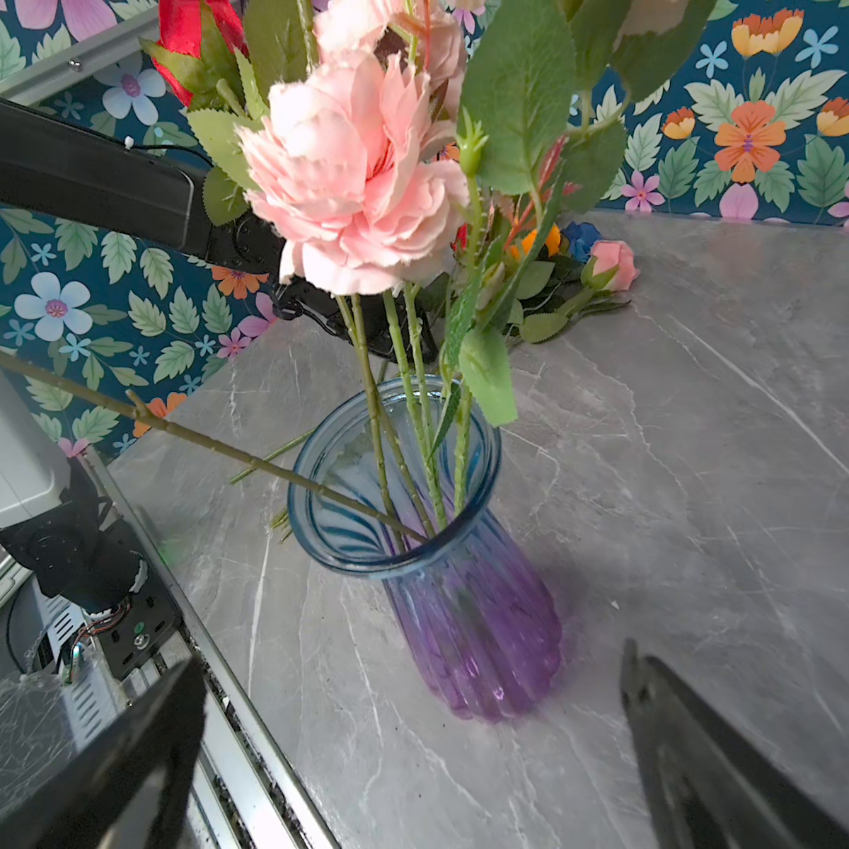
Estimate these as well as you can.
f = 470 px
Aiming the tool tip at the pink peony near <365, 207> without moving forward requires 1.2 cm to the left and 7.5 cm up.
